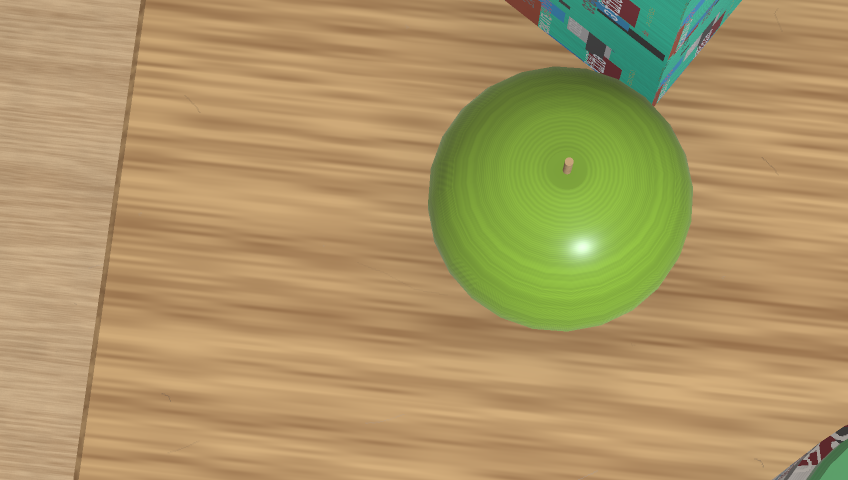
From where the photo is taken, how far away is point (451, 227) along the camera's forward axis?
71.5cm

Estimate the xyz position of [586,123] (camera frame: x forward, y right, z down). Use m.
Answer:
(0.704, 0.047, -0.034)

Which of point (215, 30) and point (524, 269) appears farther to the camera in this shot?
point (215, 30)

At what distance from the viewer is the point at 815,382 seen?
76.1cm

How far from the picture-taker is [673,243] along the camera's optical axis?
71.6cm

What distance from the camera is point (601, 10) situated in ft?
2.373

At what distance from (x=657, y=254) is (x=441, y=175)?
68 millimetres

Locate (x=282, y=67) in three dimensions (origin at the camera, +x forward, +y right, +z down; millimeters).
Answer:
(782, -46, -56)

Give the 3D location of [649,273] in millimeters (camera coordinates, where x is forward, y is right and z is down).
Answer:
(714, 66, 10)

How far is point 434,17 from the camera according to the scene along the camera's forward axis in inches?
30.92

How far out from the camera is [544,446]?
2.481ft

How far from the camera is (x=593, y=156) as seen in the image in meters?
0.700

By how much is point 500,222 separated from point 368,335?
3.21 inches

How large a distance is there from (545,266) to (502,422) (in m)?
0.076

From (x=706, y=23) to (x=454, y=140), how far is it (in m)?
0.088

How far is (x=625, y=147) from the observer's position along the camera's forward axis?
704 millimetres

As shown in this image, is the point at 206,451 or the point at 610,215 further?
the point at 206,451

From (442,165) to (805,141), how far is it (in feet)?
0.428

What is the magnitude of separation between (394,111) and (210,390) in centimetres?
10.7

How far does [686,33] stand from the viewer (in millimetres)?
712
